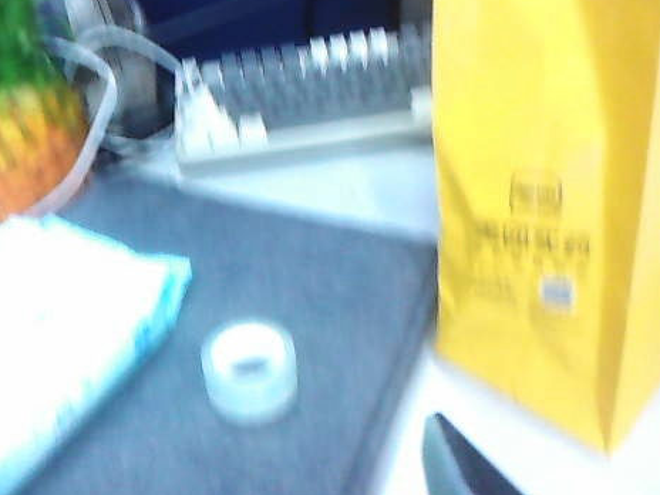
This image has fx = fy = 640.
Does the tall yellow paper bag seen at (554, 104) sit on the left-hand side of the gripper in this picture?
no
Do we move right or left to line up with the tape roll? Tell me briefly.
right
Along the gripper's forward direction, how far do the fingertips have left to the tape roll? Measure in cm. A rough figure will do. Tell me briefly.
16cm more.
